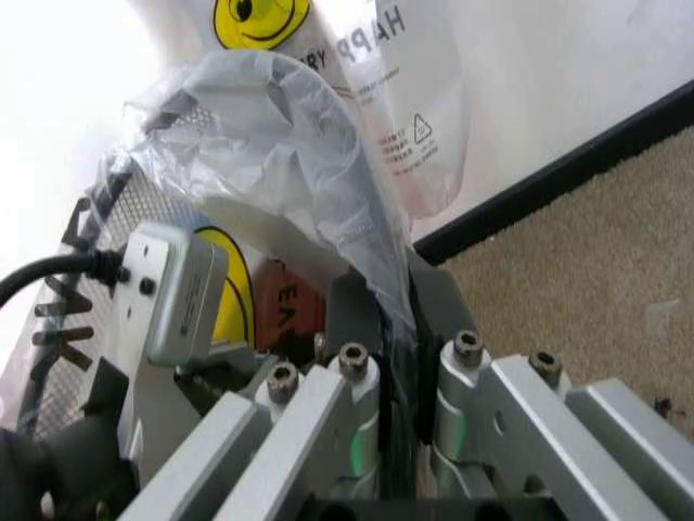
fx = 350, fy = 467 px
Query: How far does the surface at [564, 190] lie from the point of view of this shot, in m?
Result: 0.486 m
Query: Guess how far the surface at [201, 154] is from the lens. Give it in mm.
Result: 151 mm
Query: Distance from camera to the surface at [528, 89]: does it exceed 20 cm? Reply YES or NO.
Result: YES
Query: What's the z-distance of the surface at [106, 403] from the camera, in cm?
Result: 13.5 cm
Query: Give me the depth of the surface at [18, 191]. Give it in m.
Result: 0.448 m
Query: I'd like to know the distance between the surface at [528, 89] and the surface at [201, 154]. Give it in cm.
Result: 40.5 cm
